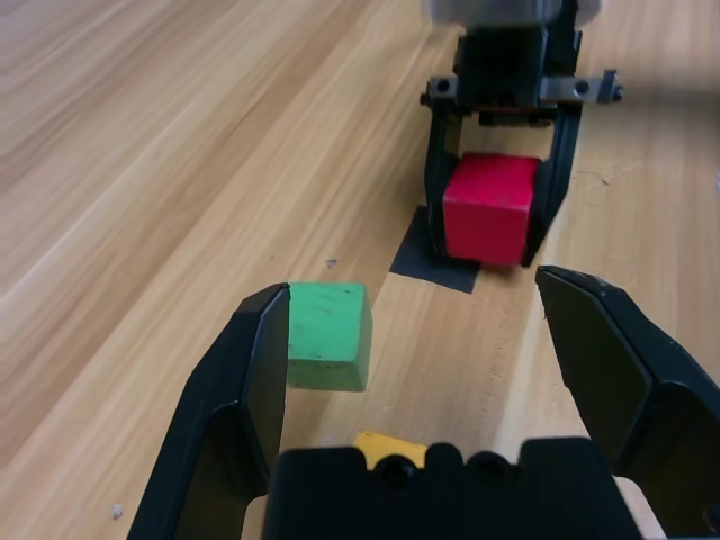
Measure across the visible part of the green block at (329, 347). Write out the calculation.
Physical size ≈ 5.3 cm
Edges: (328, 390), (331, 283)
Size in the image = sqrt((331 - 328)^2 + (390 - 283)^2) = 107 px
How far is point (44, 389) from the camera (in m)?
0.239
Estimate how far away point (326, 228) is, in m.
0.284
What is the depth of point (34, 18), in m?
0.488
